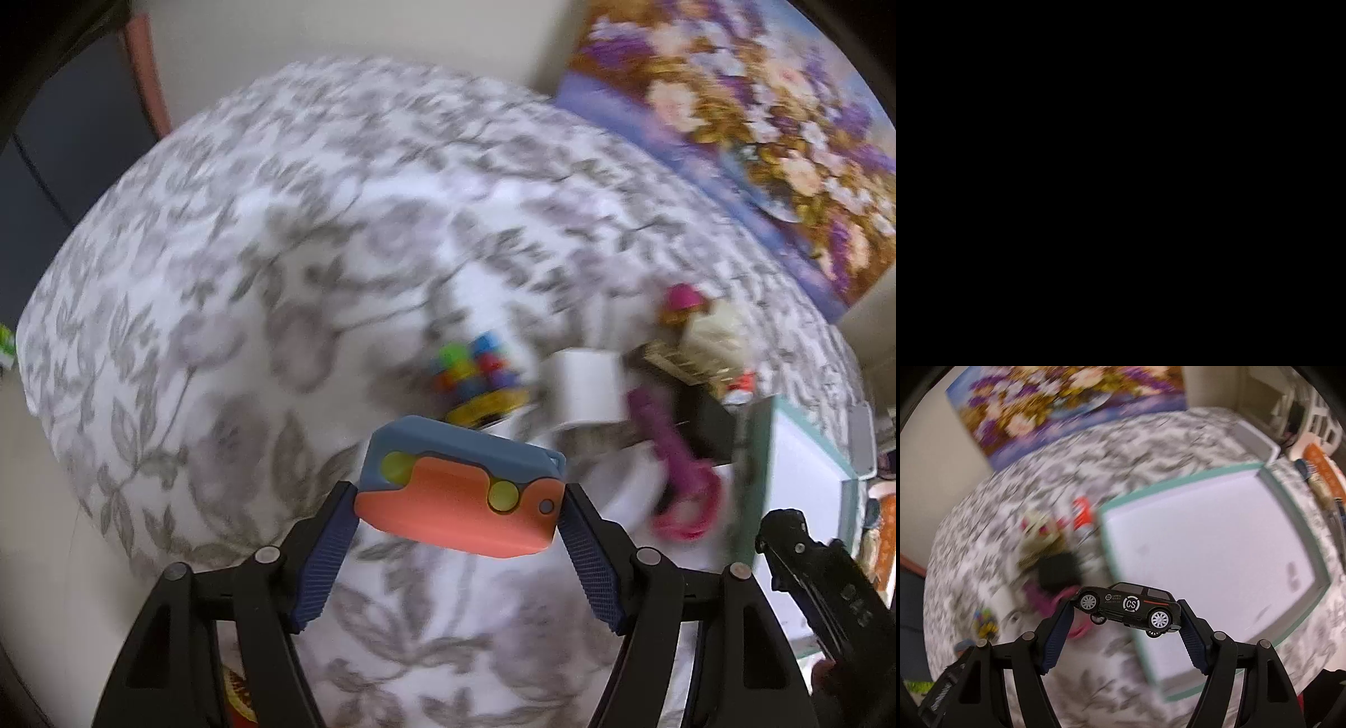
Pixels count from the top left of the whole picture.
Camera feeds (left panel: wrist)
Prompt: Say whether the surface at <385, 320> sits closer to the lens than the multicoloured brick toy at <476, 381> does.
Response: No.

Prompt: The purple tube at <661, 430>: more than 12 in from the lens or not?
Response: No.

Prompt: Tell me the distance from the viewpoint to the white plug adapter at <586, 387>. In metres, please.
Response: 0.179 m.

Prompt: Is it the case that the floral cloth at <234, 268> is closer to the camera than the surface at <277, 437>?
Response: No.

